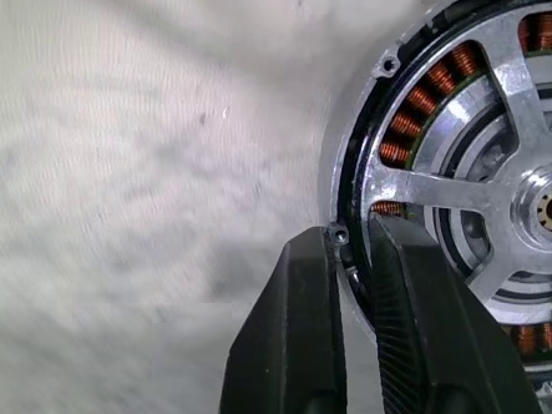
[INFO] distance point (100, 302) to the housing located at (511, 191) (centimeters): 10.4
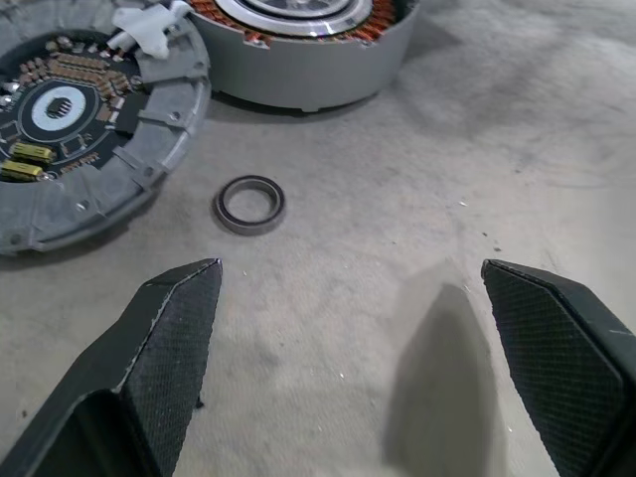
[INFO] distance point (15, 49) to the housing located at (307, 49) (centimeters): 9.0
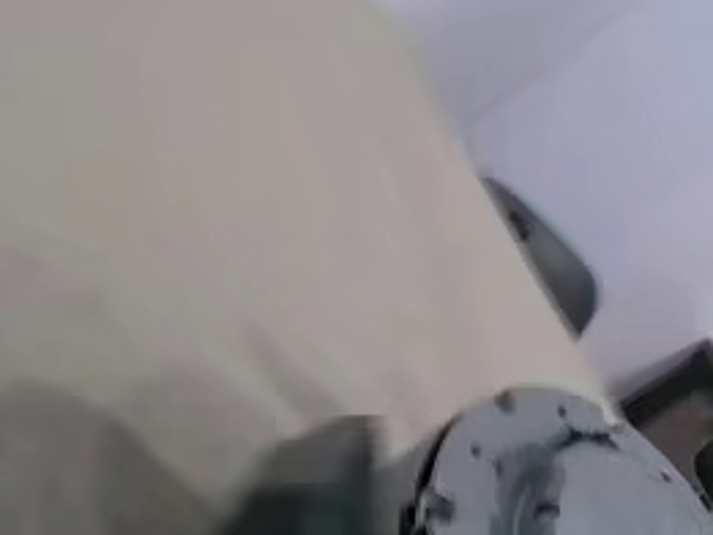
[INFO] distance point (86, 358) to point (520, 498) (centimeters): 11.2
